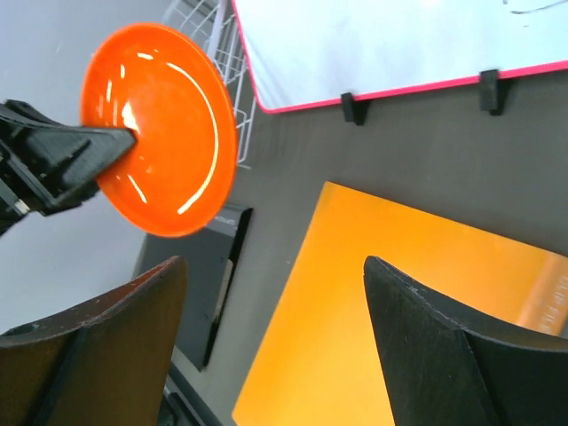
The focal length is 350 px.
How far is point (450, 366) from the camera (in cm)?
7.5
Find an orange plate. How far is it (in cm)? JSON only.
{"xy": [153, 83], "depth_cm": 25.2}
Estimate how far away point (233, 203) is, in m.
0.54
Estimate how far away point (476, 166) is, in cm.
29.6
